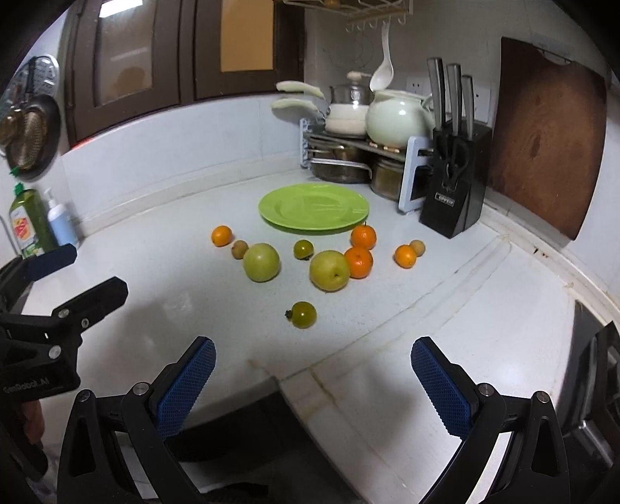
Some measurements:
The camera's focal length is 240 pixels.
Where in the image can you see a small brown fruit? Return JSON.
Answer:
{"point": [417, 246]}
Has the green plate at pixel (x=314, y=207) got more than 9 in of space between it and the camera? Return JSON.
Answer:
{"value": true}
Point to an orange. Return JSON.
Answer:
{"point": [359, 262]}
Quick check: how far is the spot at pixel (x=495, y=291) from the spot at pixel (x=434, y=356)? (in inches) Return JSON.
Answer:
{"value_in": 12.5}
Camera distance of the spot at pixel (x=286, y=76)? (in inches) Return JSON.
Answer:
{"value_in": 23.3}
